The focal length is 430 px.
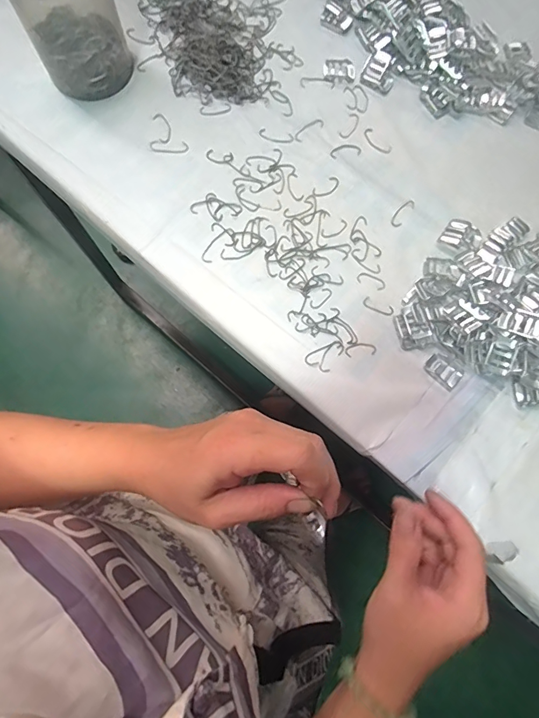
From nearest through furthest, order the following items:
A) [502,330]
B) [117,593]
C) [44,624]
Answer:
[44,624]
[117,593]
[502,330]

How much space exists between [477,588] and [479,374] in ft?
0.792

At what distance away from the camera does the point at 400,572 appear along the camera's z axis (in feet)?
0.901

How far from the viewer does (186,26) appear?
53.4 cm

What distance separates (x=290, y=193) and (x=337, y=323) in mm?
163

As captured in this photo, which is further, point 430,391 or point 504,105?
point 504,105

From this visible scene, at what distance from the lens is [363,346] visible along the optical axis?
1.481 feet

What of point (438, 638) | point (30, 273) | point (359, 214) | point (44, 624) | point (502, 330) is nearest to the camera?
point (44, 624)

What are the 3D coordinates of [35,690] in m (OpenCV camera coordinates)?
(-0.091, 0.129, 0.166)

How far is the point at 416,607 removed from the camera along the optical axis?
0.267 metres

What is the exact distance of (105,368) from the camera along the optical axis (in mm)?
1265

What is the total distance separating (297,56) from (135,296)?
0.795 m

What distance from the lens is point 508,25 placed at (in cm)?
55.6

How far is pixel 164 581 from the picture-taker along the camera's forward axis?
0.889ft

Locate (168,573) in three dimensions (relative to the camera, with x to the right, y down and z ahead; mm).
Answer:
(-66, 141, 282)

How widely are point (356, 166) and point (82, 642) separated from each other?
0.501 metres

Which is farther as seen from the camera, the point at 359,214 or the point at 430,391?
the point at 359,214

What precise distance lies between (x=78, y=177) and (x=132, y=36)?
20.1 cm

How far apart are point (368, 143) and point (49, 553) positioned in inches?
20.21

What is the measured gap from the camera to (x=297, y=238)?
47.9 cm

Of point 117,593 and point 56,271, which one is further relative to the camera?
point 56,271

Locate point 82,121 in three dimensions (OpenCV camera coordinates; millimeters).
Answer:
(-219, -278, 503)

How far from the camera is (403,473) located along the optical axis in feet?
1.380
